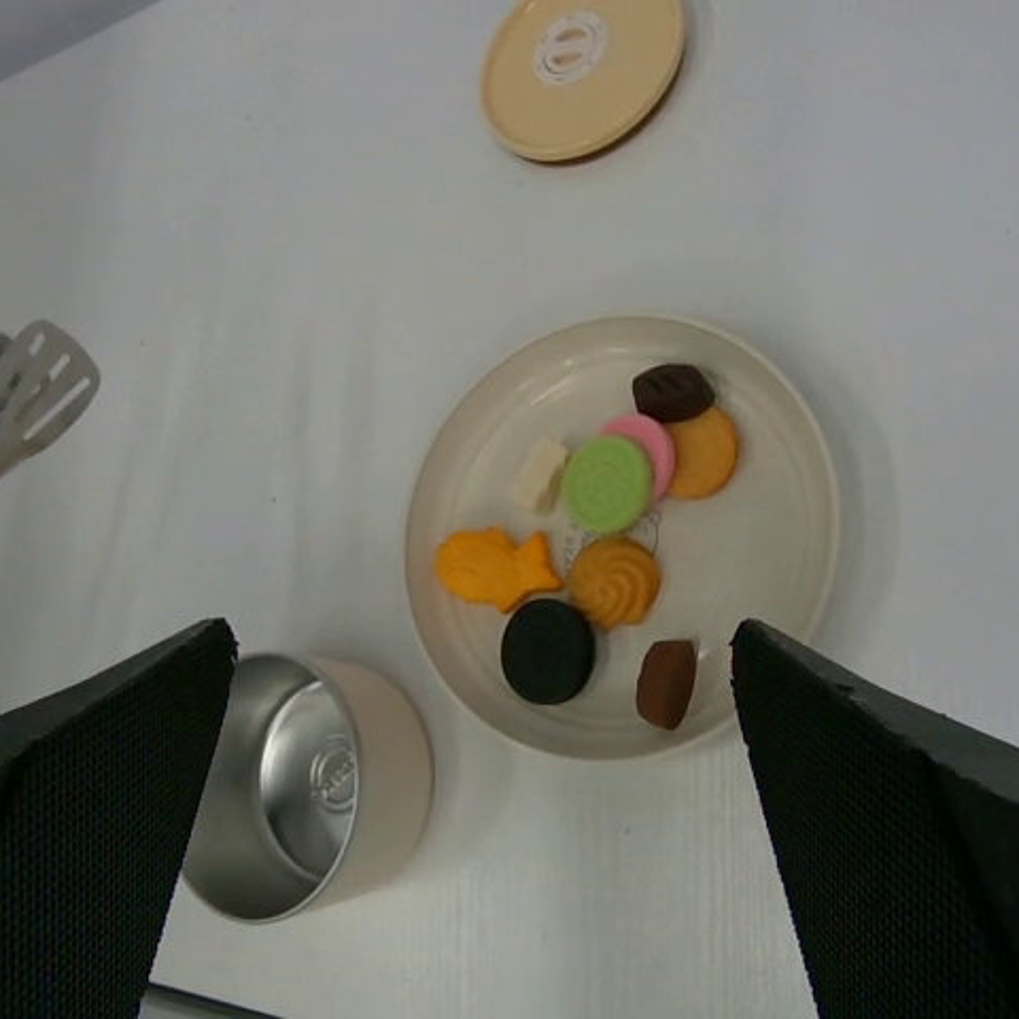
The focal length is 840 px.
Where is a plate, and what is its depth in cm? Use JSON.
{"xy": [744, 553], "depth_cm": 34.9}
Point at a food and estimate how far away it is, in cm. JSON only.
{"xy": [480, 563], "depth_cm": 39.0}
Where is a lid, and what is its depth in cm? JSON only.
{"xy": [578, 68], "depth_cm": 44.3}
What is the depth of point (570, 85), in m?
0.443
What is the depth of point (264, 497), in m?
0.491
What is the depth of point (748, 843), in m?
0.327
